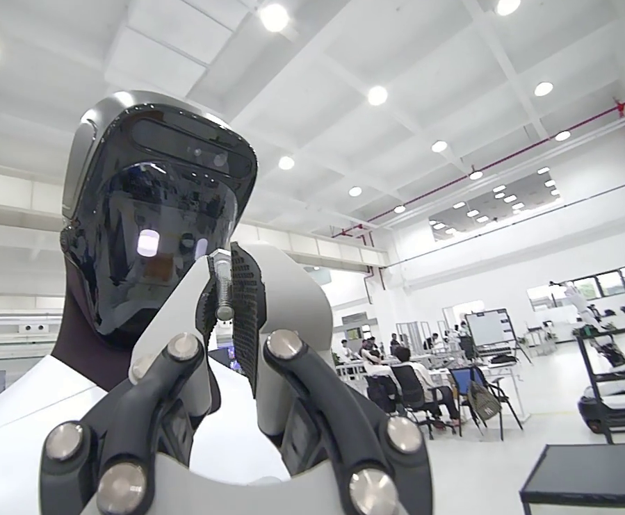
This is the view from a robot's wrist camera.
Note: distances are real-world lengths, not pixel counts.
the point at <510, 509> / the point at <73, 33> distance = 201.6 in
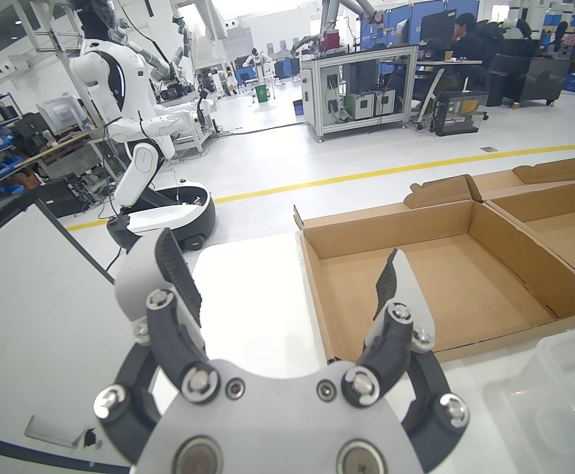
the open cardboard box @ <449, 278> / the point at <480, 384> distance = 6.0 in
